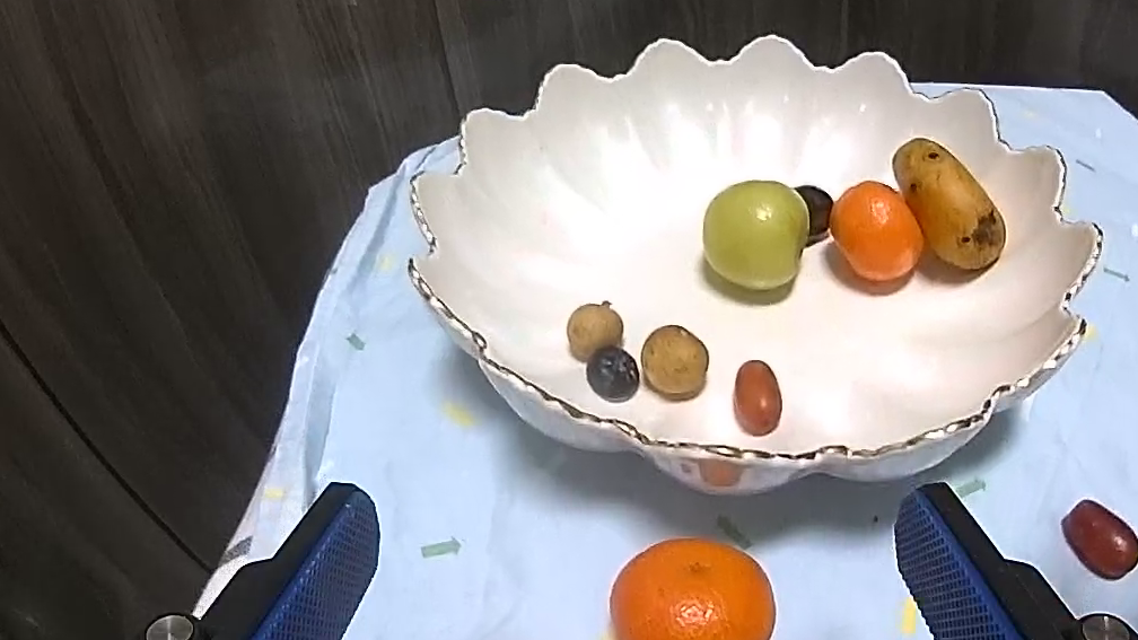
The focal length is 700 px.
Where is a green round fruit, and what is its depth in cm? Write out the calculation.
Location: (755, 235)
Opposite edges: (749, 292), (759, 181)
Size in the image = sqrt((759 - 749)**2 + (292 - 181)**2) = 111 px
Physical size ~ 4.8 cm
Depth = focal length * physical size / size in the image = 700 * 4.8 / 111 = 30.3 cm
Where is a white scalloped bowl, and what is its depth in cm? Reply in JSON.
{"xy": [533, 199], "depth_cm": 33.7}
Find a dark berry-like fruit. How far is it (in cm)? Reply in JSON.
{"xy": [815, 210], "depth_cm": 32.0}
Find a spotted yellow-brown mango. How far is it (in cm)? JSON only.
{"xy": [947, 204], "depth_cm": 27.6}
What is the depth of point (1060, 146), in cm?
40.2
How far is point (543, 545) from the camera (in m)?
0.229
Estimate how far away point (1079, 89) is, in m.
0.454
